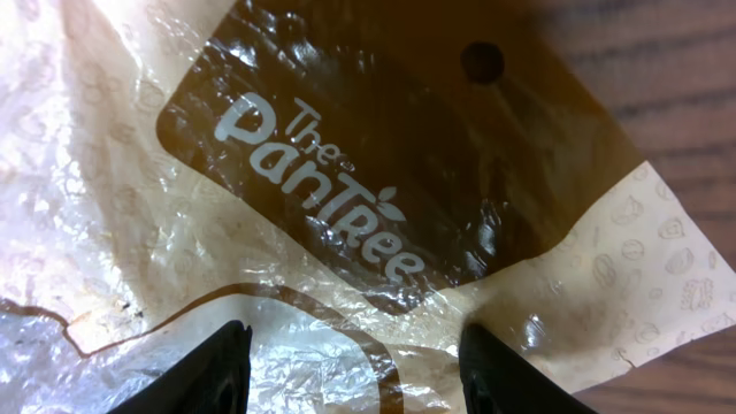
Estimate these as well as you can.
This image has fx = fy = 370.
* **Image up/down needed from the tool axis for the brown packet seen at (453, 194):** up
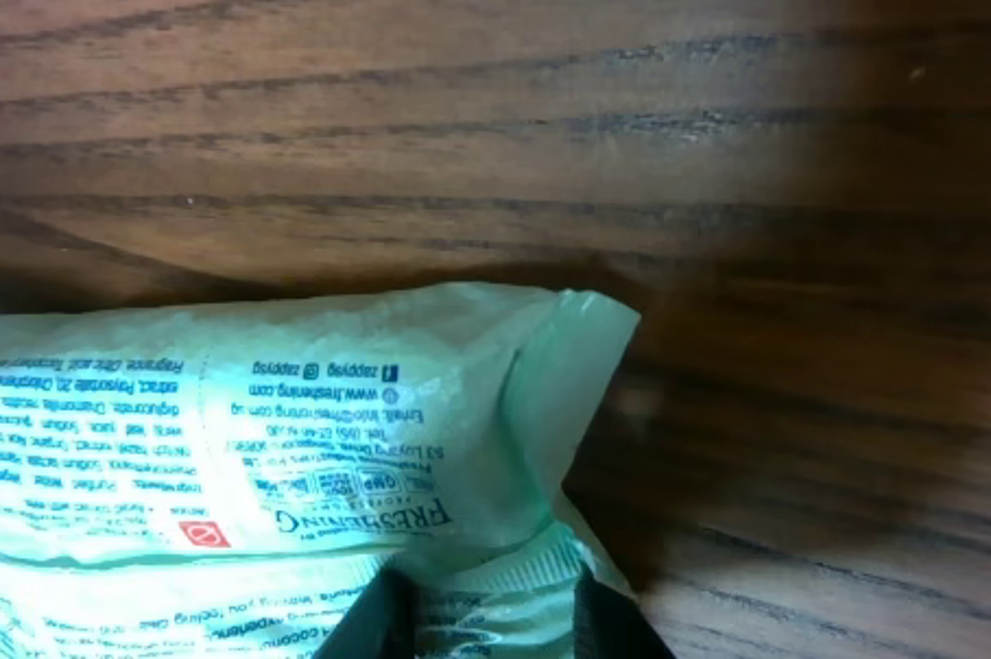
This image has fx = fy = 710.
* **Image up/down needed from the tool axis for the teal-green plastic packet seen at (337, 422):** up
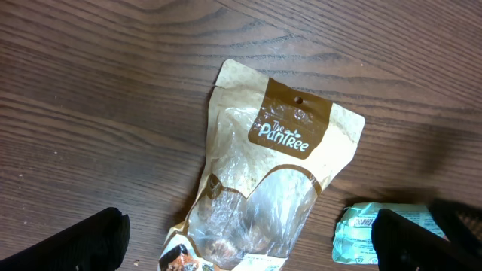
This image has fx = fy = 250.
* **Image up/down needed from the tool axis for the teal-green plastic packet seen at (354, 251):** down
